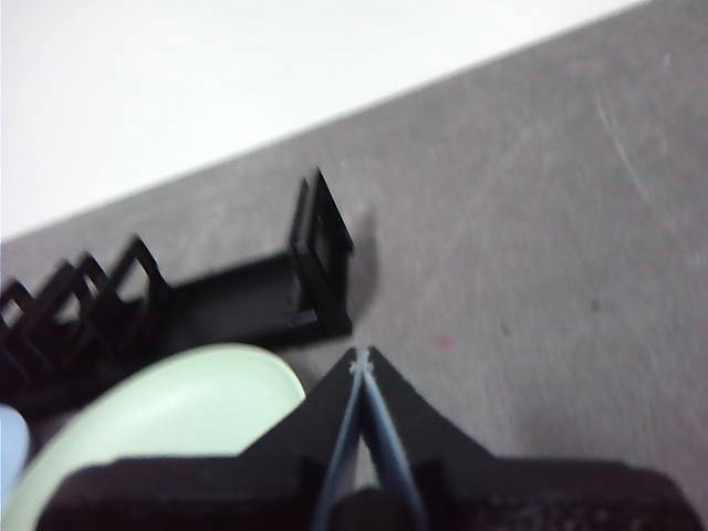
What's the 3D distance the rack at x=321, y=259 to the surface at x=306, y=512?
Answer:
28.4 cm
what depth is the rack at x=321, y=259 at
Answer:
34.3 cm
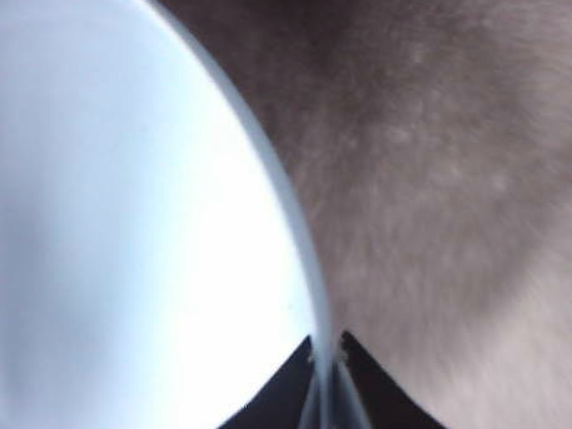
What's the 3D distance the surface at x=95, y=334 to the surface at x=203, y=294?
Answer:
5.4 cm
what depth is the surface at x=356, y=328 at
Answer:
22.1 cm
